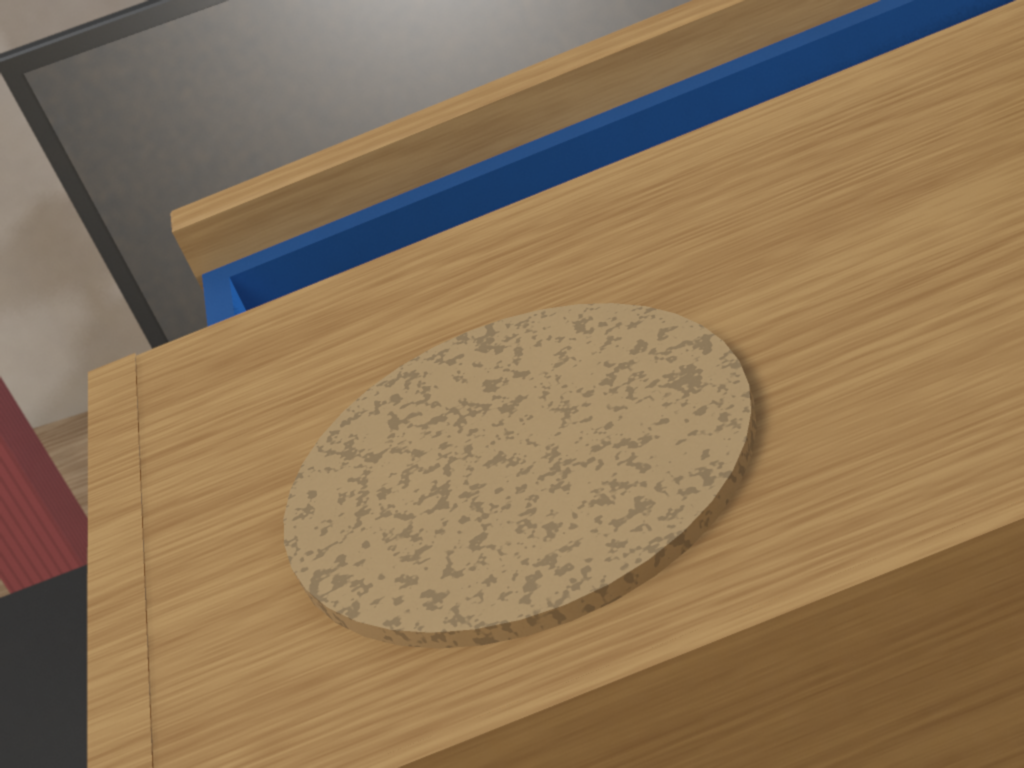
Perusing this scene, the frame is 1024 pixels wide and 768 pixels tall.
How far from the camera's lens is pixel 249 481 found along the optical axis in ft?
1.234

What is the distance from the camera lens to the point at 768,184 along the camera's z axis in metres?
0.401

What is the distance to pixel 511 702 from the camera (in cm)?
30.0

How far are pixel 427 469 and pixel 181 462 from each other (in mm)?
67

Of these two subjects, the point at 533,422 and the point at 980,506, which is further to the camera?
the point at 533,422

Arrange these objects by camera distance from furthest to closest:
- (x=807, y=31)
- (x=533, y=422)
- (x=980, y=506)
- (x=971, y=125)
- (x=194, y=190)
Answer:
(x=194, y=190), (x=807, y=31), (x=971, y=125), (x=533, y=422), (x=980, y=506)

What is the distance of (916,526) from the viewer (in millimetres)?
301

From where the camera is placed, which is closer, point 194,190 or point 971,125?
point 971,125

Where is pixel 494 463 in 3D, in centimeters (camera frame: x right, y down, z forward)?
(-0.3, 1.5, 34.6)

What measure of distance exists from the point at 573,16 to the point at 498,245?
0.372 m

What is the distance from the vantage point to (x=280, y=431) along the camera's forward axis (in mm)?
387

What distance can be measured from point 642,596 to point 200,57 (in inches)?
20.18

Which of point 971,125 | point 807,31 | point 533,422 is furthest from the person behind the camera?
point 807,31

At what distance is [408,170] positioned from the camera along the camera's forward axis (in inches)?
20.48

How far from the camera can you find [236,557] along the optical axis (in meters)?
0.357

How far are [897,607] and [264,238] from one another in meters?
0.272

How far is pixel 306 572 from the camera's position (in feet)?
1.111

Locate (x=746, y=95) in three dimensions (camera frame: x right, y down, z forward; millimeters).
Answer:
(67, -83, 520)

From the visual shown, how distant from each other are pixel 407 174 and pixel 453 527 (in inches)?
8.12

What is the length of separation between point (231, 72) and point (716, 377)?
0.473 m

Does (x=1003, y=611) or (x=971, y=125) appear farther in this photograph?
(x=971, y=125)

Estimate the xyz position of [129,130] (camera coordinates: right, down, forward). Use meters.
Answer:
(-0.165, -0.109, 0.783)

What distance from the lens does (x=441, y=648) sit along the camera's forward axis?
316 millimetres
